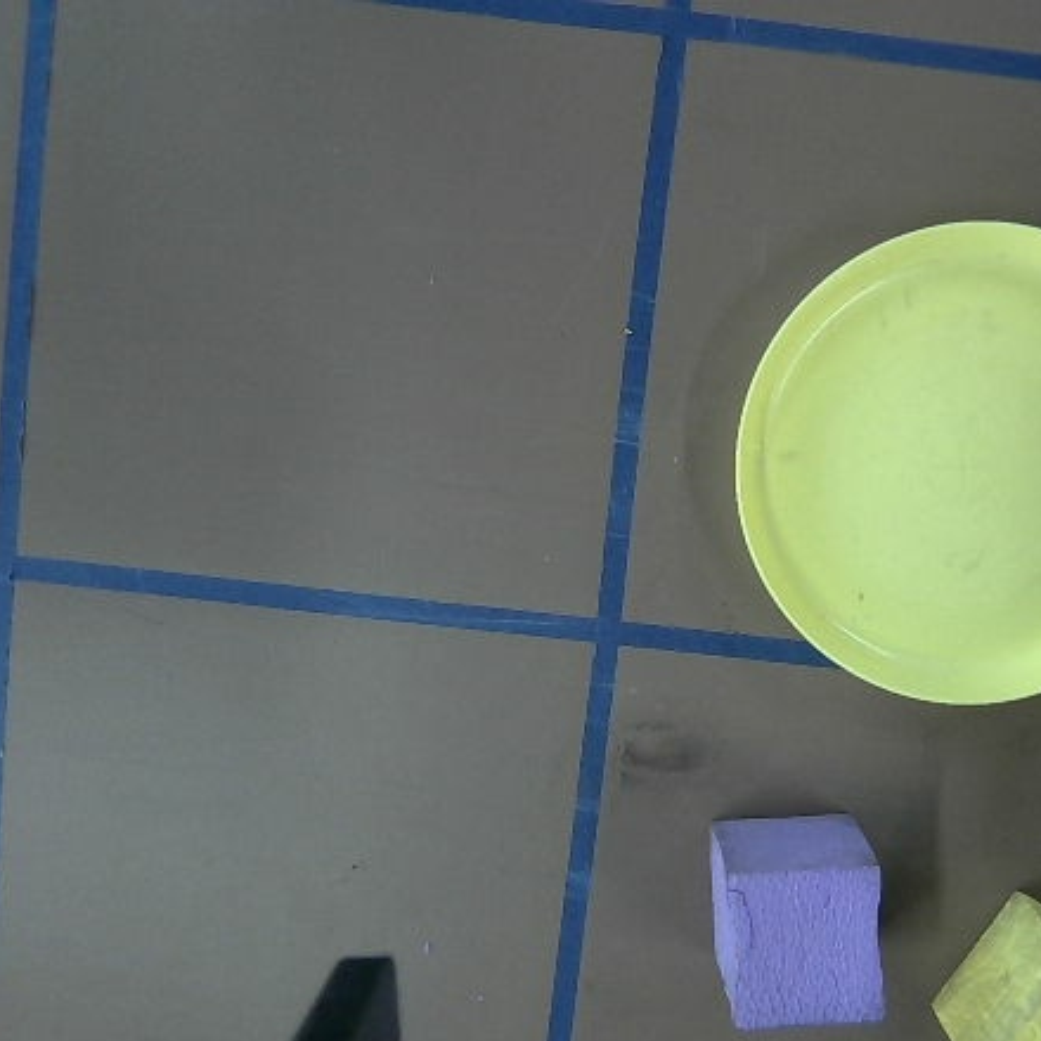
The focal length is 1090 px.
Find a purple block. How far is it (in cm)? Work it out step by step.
Pixel: (791, 881)
Opposite edges: (792, 819), (803, 1022)
Span in the image = √((803 − 792)² + (1022 − 819)²) = 203 px
Real span ≈ 7.6 cm
Distance from the camera = focal length × real span / span in the image = 1090 × 7.6 / 203 = 40.8 cm
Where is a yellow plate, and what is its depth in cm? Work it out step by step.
Pixel: (975, 443)
Opposite edges: (974, 223), (974, 701)
Span in the image = 701 − 223 = 478 px
Real span ≈ 18.5 cm
Distance from the camera = focal length × real span / span in the image = 1090 × 18.5 / 478 = 42.2 cm
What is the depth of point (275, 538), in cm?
44.0
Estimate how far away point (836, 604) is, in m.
0.439
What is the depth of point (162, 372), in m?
0.434
